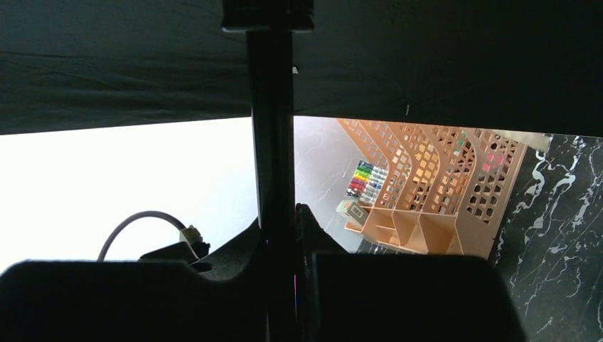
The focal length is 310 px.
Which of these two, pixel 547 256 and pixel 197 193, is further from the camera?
pixel 197 193

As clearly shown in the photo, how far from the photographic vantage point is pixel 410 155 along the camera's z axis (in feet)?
2.36

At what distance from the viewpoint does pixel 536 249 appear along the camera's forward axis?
437 mm

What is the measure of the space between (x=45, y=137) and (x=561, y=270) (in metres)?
0.95

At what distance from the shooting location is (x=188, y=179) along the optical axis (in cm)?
74.7

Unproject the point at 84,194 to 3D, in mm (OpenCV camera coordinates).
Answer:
(-485, 46, 682)

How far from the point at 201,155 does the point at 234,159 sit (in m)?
0.08

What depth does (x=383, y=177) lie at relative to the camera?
0.74m

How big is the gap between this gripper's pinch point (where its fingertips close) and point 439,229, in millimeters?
473

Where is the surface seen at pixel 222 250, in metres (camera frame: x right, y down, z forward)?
(-0.023, 0.022, 0.089)

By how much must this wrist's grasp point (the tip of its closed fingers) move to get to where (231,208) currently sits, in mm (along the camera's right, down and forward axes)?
(-171, 69, 630)

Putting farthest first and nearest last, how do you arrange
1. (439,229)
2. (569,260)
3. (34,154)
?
1. (34,154)
2. (439,229)
3. (569,260)

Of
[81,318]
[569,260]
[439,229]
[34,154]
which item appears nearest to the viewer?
[81,318]

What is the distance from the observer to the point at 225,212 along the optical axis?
0.78 meters

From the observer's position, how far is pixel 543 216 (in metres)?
0.45

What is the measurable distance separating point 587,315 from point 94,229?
0.87 m

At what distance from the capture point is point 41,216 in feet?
2.16

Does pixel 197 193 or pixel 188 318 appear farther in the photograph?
pixel 197 193

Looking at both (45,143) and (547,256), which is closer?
(547,256)

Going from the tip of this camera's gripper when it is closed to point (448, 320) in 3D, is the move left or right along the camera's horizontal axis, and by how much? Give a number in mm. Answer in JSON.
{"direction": "right", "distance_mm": 23}

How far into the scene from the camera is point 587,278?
1.216 ft

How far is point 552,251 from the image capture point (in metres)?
0.42

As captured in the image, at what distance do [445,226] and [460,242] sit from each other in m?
0.05

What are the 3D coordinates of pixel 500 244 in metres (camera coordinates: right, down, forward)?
(0.317, 0.112, 0.487)

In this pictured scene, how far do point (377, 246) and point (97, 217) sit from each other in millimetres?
660

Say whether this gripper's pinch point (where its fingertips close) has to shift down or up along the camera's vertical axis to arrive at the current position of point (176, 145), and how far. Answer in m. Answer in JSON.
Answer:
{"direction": "up", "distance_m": 0.086}

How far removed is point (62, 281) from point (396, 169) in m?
0.75
